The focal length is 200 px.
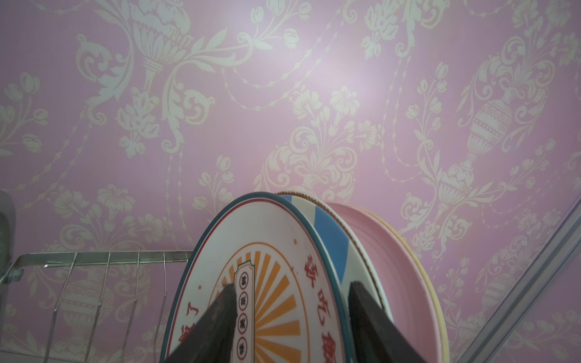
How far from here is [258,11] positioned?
0.288 m

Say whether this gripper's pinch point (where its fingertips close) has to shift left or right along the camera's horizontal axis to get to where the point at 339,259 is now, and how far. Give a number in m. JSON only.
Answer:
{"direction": "right", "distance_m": 0.031}

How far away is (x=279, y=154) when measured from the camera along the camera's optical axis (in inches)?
13.44

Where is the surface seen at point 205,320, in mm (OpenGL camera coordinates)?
(-30, -47, -71)

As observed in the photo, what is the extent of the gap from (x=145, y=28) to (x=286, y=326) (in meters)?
0.367

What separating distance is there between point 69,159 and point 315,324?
0.401 meters

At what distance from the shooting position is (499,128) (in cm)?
38.7

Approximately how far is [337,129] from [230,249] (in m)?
0.247

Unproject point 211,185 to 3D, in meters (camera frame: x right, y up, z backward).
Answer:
(-0.132, -0.013, -0.338)

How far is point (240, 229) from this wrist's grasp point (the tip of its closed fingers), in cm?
10.3

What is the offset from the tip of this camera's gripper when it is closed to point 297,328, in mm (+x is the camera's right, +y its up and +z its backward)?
(4, -30, -22)

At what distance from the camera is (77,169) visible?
303 millimetres

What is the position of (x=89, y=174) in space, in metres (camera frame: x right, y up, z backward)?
(-0.306, 0.004, -0.307)

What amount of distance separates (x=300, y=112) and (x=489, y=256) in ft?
1.761

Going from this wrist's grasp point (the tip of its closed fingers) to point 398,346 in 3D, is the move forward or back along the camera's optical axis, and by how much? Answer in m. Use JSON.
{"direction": "back", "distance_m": 0.037}

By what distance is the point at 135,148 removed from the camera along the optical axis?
0.308 meters

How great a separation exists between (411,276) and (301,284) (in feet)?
0.331

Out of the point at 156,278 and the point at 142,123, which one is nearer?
the point at 142,123

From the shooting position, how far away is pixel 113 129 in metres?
0.297

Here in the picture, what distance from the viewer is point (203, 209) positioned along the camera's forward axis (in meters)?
0.345

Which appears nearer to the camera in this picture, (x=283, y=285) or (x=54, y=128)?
(x=283, y=285)

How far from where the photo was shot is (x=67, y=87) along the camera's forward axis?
0.277 m

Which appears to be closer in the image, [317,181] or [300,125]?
[300,125]

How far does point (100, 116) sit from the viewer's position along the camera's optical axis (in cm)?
29.1

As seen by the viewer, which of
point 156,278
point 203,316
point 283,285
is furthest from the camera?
point 156,278

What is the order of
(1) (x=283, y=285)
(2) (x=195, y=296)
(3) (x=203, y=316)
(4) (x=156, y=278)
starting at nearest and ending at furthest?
(3) (x=203, y=316), (1) (x=283, y=285), (2) (x=195, y=296), (4) (x=156, y=278)

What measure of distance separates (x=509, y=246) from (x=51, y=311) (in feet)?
3.032
